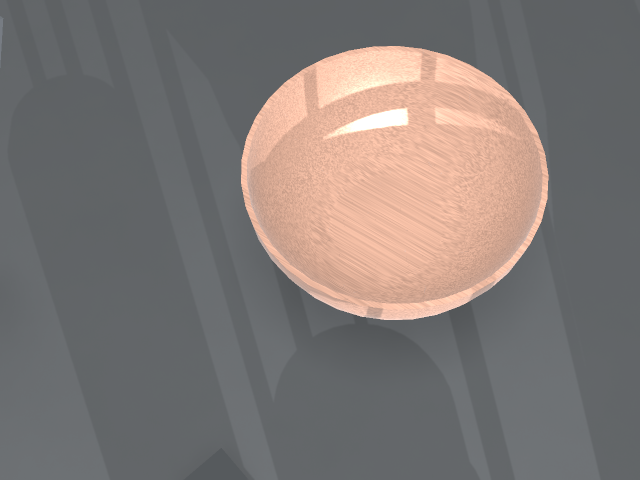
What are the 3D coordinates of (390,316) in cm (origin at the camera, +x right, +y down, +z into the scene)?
(3.5, 3.8, 47.1)

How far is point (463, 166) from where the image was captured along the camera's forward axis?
1.821ft

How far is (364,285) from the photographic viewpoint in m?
0.531

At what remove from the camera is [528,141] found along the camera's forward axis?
0.511 meters

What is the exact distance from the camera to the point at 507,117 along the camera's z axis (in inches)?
20.61

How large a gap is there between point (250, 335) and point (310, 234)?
6.7 cm

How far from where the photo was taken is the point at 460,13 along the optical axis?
2.056 ft

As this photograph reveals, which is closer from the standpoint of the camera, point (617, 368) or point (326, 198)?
point (617, 368)

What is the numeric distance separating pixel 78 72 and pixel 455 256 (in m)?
0.266

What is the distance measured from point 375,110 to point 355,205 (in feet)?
0.187

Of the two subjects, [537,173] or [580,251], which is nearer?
[537,173]

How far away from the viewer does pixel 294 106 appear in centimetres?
53.6

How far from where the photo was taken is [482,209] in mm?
543

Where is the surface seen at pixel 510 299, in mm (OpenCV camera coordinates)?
(106, 33, 534)

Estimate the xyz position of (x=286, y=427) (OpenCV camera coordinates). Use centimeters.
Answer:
(-1.8, 9.8, 50.1)

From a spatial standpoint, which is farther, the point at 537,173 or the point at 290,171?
the point at 290,171

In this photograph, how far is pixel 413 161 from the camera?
56.7 centimetres

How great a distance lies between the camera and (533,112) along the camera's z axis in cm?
59.1

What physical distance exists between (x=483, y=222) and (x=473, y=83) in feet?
0.255

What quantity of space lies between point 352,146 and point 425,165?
4.5 centimetres

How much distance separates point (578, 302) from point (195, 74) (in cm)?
27.3
